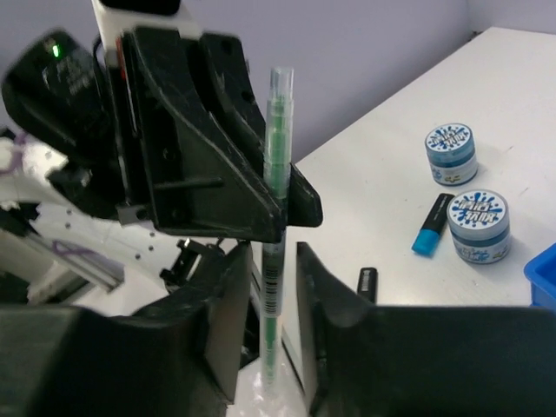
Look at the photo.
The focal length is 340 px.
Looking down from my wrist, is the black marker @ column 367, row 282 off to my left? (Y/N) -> N
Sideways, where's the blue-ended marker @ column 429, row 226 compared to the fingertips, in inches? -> 8.0 inches to the right
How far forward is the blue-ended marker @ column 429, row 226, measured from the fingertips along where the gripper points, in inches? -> approximately 7.9 inches
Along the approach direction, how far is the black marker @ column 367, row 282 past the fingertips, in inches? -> approximately 5.4 inches
